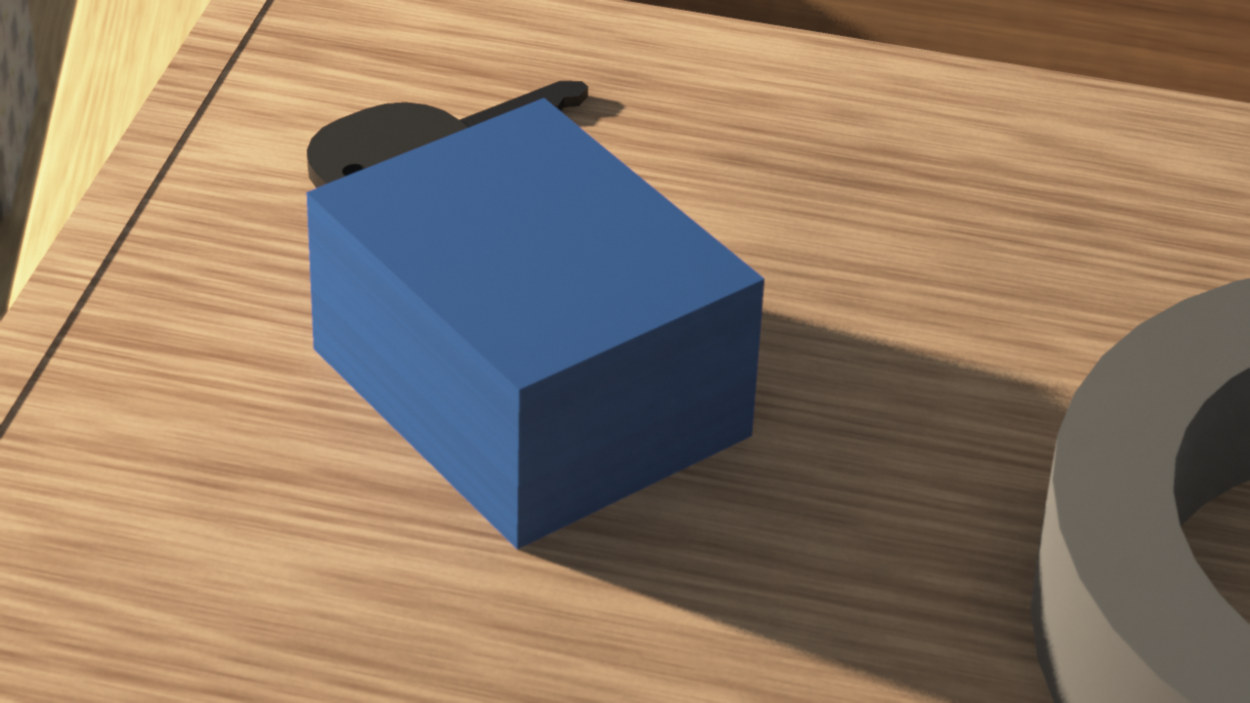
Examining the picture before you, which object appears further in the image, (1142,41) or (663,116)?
(1142,41)

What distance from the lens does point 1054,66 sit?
24.57 inches

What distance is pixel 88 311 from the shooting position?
45.2 cm

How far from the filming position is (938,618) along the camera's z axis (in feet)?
1.335

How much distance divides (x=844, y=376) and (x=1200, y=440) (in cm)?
5.8

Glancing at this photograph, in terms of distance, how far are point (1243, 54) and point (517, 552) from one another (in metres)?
0.259

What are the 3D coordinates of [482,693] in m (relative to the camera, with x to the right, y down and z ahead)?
(-0.019, 0.045, 0.393)

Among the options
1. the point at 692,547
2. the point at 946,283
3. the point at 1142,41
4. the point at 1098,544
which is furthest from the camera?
the point at 1142,41

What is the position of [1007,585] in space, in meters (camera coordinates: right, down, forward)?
(0.053, 0.033, 0.412)

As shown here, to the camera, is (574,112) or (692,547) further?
(574,112)

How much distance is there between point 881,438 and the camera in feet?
1.428

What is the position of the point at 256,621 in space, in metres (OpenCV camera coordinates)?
(-0.050, 0.037, 0.402)

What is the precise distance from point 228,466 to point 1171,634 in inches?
5.43

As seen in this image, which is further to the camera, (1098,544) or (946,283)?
(946,283)

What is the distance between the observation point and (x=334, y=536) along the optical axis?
1.363ft

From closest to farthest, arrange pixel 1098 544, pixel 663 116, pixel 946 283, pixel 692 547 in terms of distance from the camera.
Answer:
pixel 1098 544 < pixel 692 547 < pixel 946 283 < pixel 663 116

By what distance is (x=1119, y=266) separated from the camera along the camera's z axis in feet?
1.538

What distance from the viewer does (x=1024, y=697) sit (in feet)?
1.299

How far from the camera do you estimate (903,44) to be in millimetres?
630

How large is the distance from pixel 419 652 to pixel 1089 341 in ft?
0.396

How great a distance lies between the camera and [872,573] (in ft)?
1.356

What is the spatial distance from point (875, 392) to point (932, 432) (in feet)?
0.038

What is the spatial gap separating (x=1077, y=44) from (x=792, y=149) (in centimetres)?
14.9
